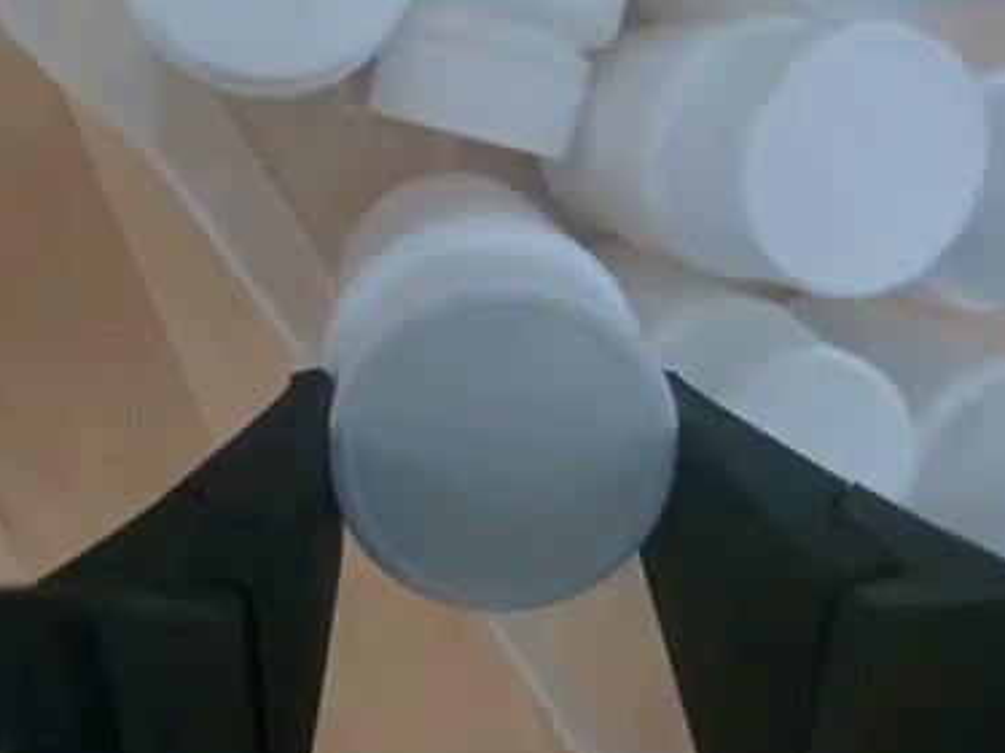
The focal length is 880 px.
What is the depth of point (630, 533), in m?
0.09
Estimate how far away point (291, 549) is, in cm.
7.6
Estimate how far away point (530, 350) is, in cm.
9.0
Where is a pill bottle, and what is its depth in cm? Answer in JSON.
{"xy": [495, 420], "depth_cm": 9.1}
